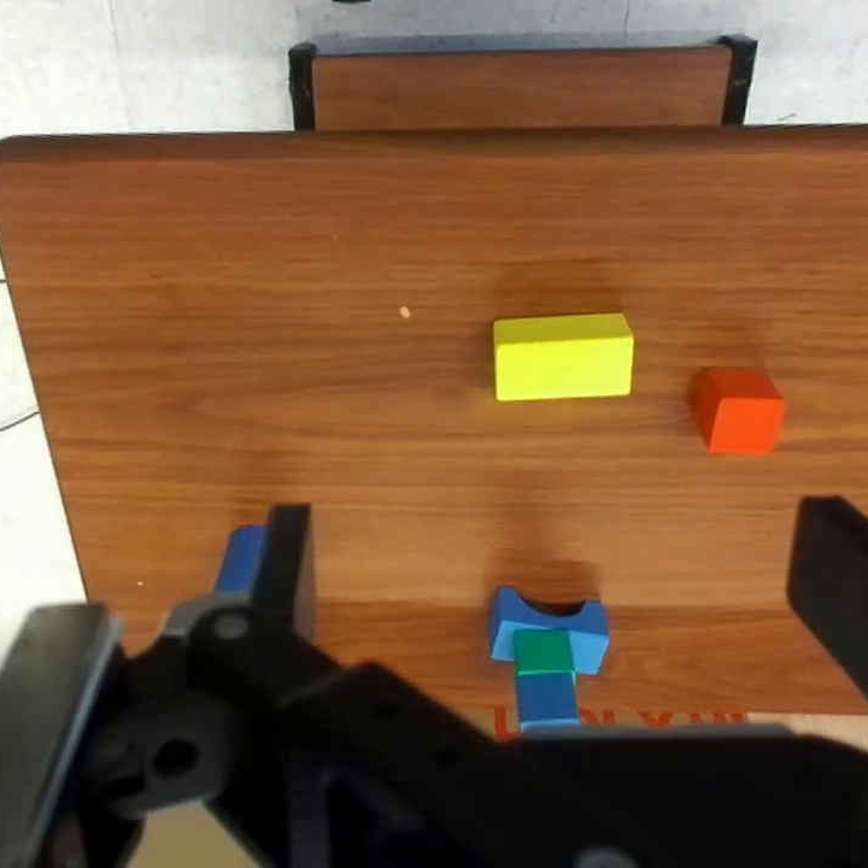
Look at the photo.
Edge to edge, how wide is the red-orange cube?
Approximately 4.3 centimetres.

please estimate depth for the red-orange cube
Approximately 40.3 centimetres.

